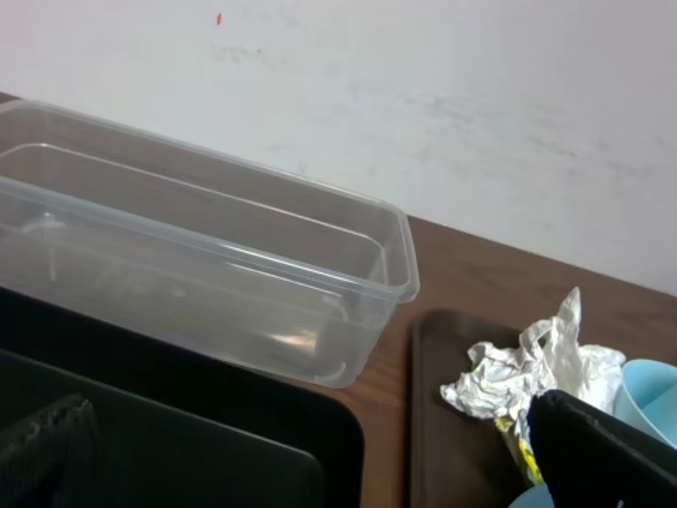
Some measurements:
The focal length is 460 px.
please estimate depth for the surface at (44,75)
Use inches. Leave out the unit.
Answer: 22.2
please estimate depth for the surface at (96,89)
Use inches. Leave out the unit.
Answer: 22.4
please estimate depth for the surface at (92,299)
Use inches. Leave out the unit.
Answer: 11.8
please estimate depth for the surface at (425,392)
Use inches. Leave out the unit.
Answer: 13.6
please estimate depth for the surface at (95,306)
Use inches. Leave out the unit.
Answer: 11.9
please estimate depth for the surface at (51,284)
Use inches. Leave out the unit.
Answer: 11.6
